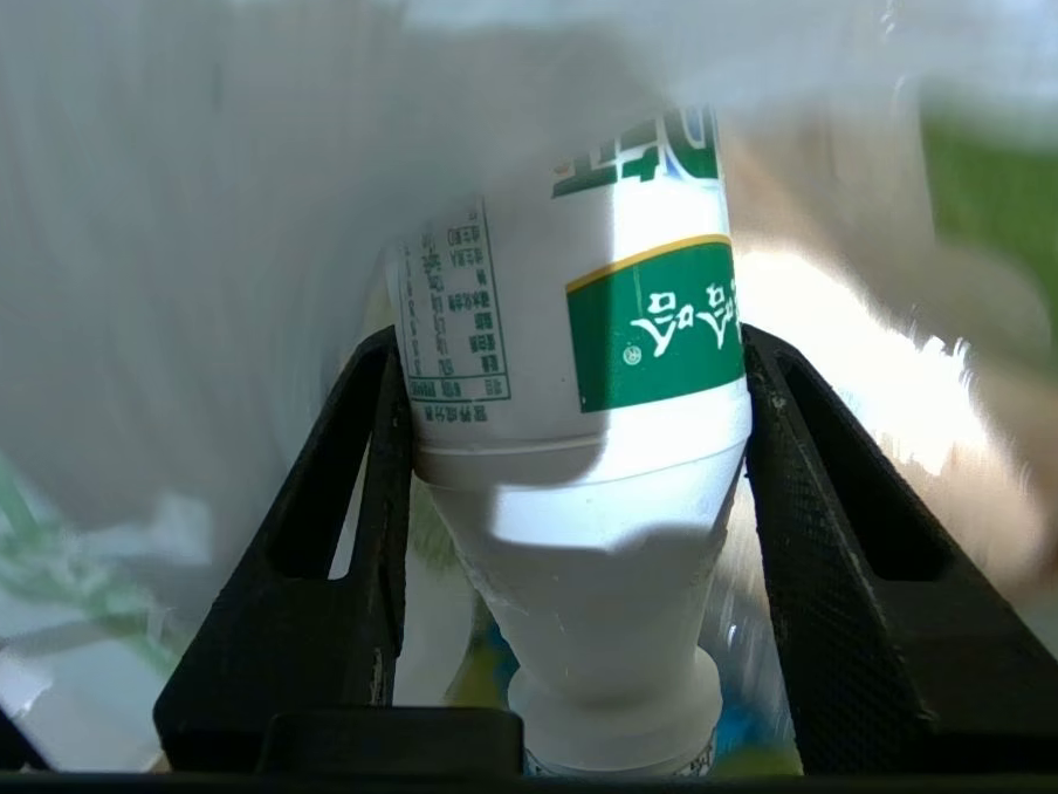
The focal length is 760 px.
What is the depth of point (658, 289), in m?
0.099
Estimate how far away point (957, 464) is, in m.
0.157
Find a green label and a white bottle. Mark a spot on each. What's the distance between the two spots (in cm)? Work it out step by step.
Green label: at (654, 323), depth ~ 9.9 cm
White bottle: at (561, 286), depth ~ 9.8 cm
Offset across the image ~ 1.3 cm
Depth offset = 9.9 - 9.8 = 0.1 cm
Total distance = sqrt(offset across the image**2 + depth offset**2) = sqrt(1.3**2 + 0.1**2) = 1.3 cm
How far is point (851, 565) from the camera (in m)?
0.083
